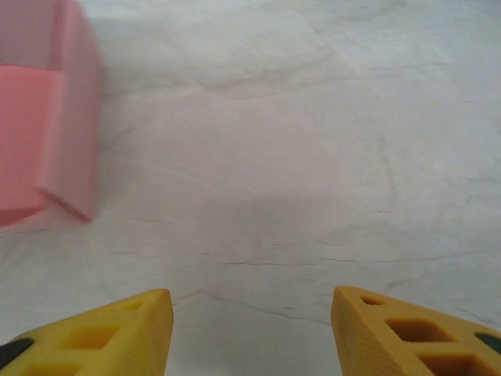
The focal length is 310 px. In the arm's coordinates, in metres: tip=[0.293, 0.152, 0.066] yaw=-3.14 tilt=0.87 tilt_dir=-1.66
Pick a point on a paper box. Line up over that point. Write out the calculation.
Paper box: pixel (47, 133)
Where the gripper would land: (239, 311)
Gap right in the picture ≈ -0.080 m
Gap up in the picture ≈ 0.065 m
Picture right, in the arm's axes = (cos(yaw), sin(yaw)) = (cos(-3.14), sin(-3.14)) = (-1.000, -0.002)
Picture up, in the arm's axes = (-sin(yaw), cos(yaw)) = (0.002, -1.000)
Move = gap right * picture right + gap up * picture up = -0.080 * (-1.000, -0.002) + 0.065 * (0.002, -1.000) = (0.080, -0.065) m
Target = tip + move = (0.293, 0.152) + (0.080, -0.065) = (0.373, 0.087) m
Length of the move = sqrt(0.080^2 + (-0.065)^2) = 0.103 m
Lined up to begin with (within 0.02 m)? 0.103 >= 0.02, so no
